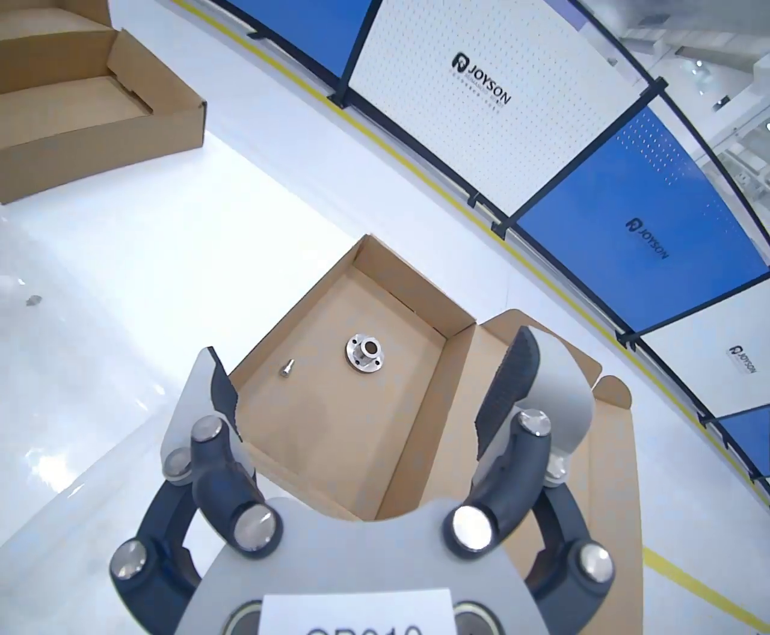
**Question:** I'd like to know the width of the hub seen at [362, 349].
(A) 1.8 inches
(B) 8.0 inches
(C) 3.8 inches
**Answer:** (A)

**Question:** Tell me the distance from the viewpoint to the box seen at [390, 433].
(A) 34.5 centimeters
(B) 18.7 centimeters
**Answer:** (A)

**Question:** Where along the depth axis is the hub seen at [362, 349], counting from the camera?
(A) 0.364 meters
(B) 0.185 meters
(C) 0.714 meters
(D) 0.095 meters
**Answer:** (A)

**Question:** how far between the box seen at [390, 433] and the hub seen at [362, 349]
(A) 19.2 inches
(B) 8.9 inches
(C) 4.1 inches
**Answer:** (C)

